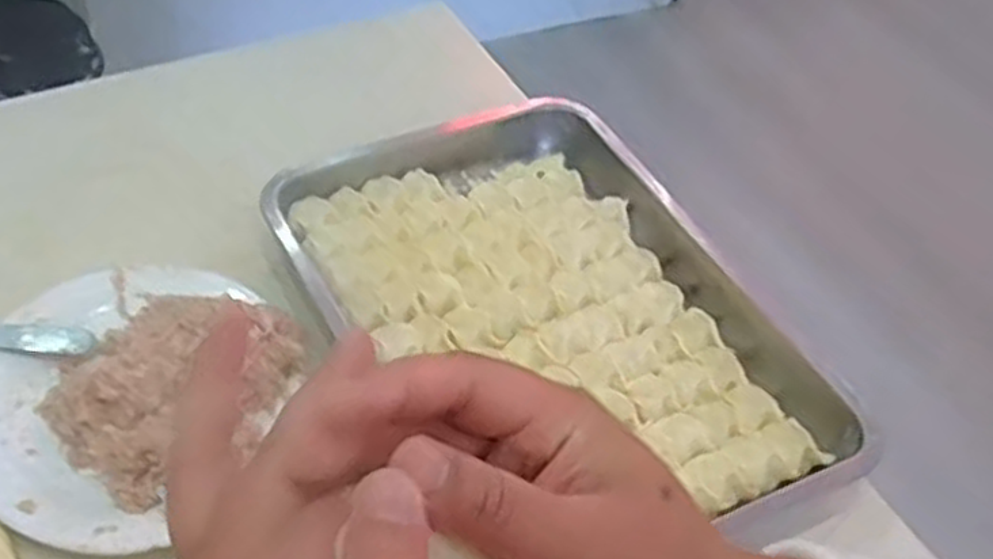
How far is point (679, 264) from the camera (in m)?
0.659
